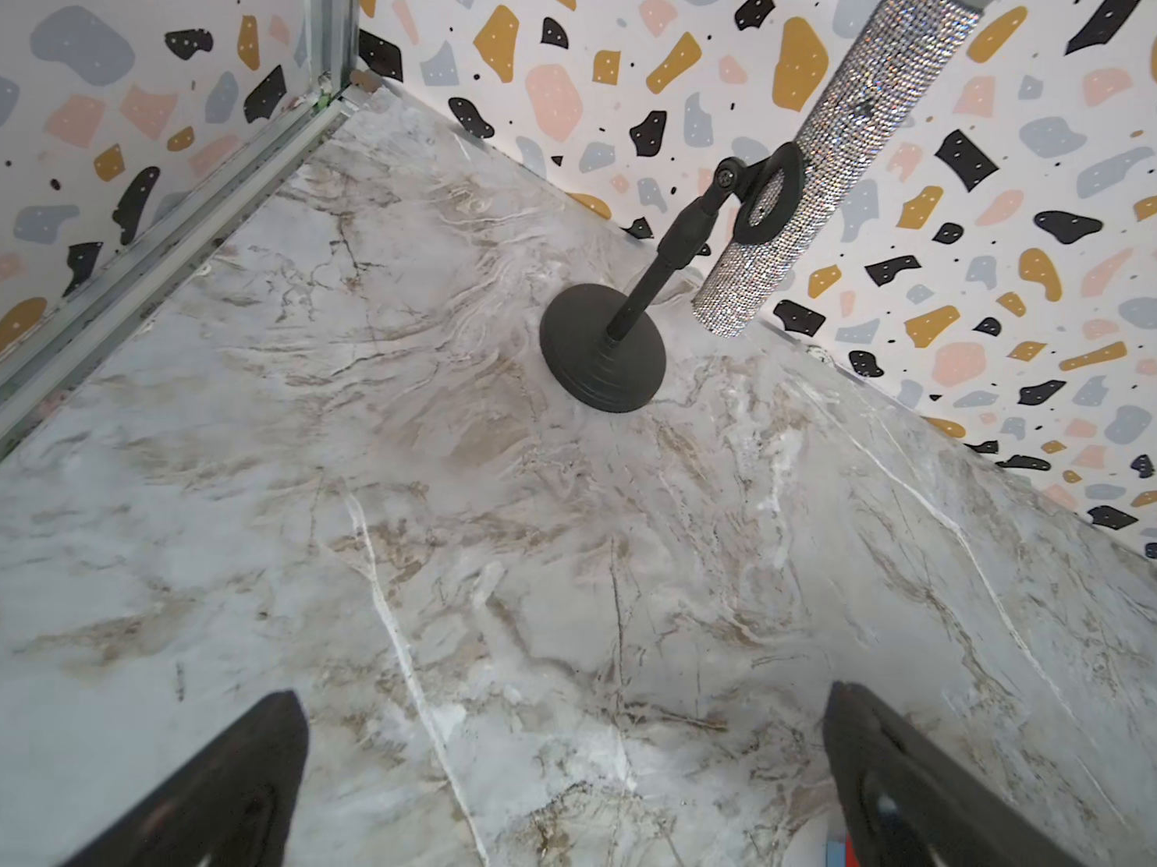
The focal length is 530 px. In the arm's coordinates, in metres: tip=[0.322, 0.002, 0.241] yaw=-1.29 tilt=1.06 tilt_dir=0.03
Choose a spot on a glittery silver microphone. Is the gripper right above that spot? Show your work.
Glittery silver microphone: pixel (874, 127)
Where the gripper would land: (388, 753)
Gap right in the picture ≈ 0.150 m
Gap up in the picture ≈ 0.231 m
Picture right, in the arm's axes = (cos(yaw), sin(yaw)) = (cos(-1.29), sin(-1.29)) = (0.277, -0.961)
Picture up, in the arm's axes = (-sin(yaw), cos(yaw)) = (0.961, 0.277)
Move = gap right * picture right + gap up * picture up = 0.150 * (0.277, -0.961) + 0.231 * (0.961, 0.277) = (0.264, -0.080) m
Goal = tip + move = (0.322, 0.002) + (0.264, -0.080) = (0.586, -0.078) m
Length of the move = sqrt(0.264^2 + (-0.080)^2) = 0.276 m
Lined up (within 0.02 m)? 0.276 >= 0.02, so no
